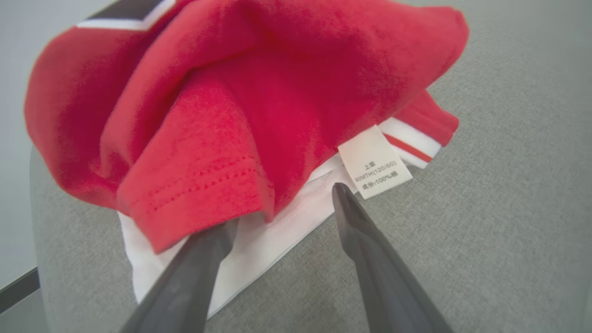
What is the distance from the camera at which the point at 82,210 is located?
0.448ft

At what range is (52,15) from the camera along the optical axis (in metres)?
0.273

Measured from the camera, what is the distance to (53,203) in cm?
14.0

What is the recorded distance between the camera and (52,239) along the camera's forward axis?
0.129 m
